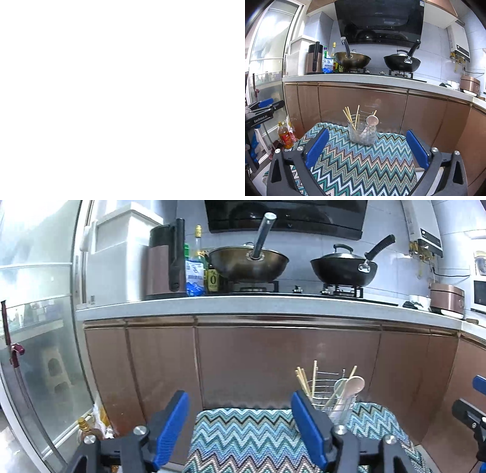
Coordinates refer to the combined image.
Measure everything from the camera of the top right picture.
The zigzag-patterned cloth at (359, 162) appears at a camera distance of 34 centimeters.
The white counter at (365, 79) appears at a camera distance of 48 centimeters.
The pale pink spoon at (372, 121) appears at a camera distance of 40 centimeters.
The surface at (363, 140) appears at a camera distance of 43 centimeters.
